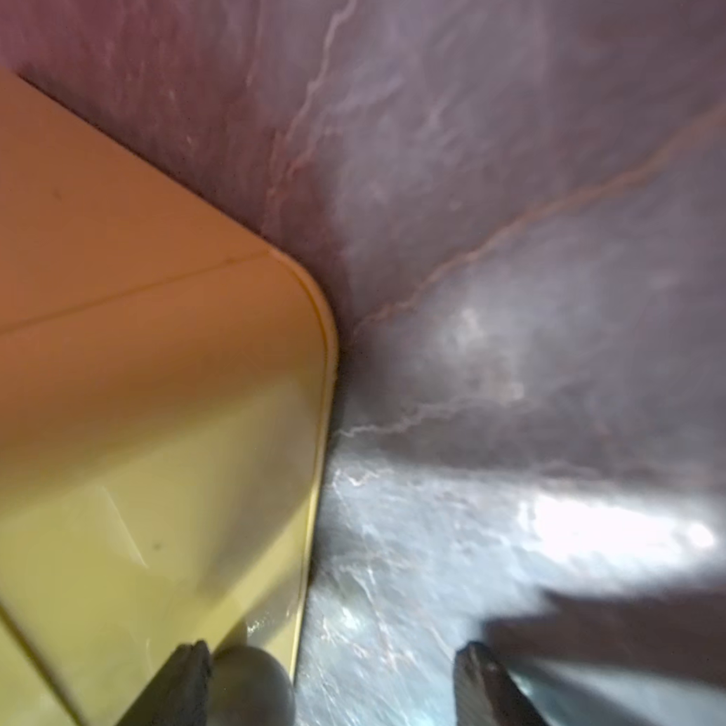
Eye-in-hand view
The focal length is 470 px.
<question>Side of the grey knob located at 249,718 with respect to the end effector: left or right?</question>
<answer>Left</answer>
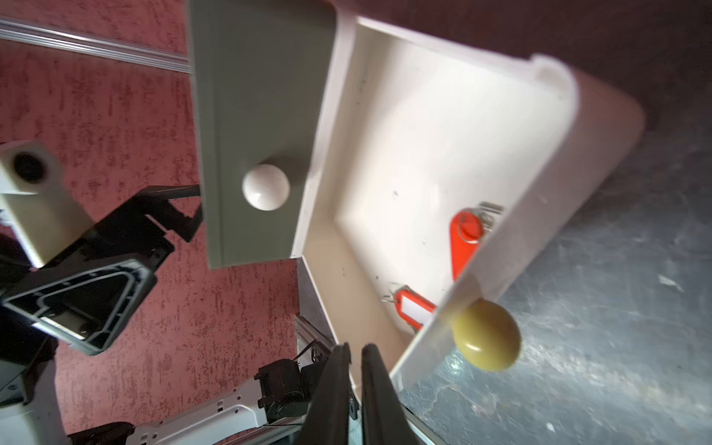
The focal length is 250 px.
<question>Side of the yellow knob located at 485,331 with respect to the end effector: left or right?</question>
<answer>Right</answer>
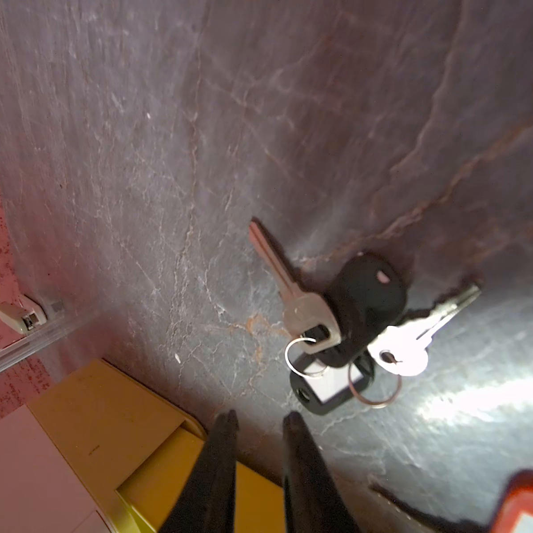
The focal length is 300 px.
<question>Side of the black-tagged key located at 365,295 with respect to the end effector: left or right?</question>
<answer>Right</answer>
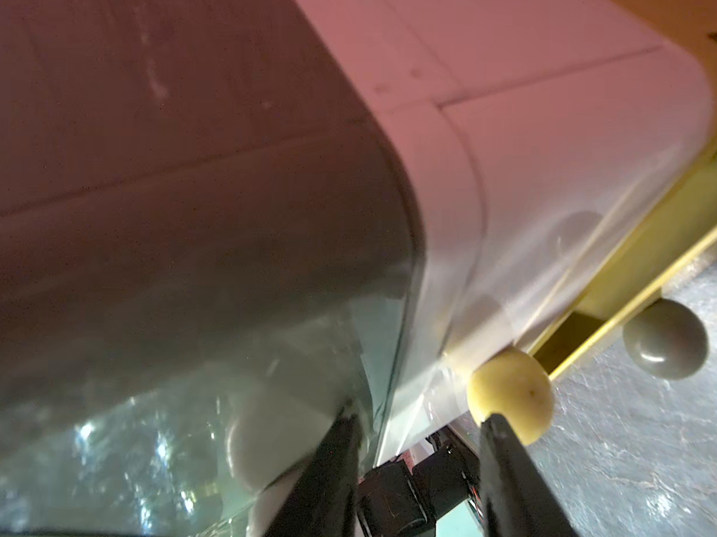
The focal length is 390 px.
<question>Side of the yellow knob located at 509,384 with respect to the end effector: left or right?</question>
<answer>Right</answer>
